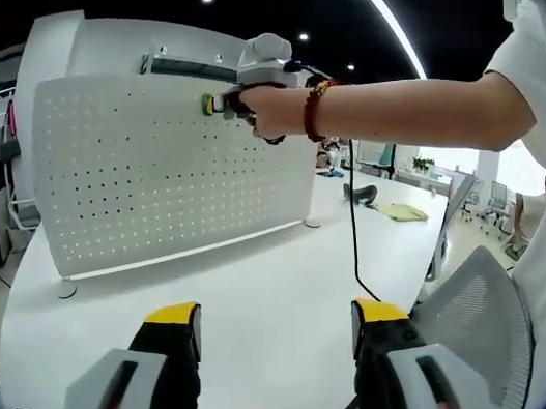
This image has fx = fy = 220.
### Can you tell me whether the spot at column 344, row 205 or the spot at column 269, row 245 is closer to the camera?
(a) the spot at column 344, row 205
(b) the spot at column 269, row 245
b

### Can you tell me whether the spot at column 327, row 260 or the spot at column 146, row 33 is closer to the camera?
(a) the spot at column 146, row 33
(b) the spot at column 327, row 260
b

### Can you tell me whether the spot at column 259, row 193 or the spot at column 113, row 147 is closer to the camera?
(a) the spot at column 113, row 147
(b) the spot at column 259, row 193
a

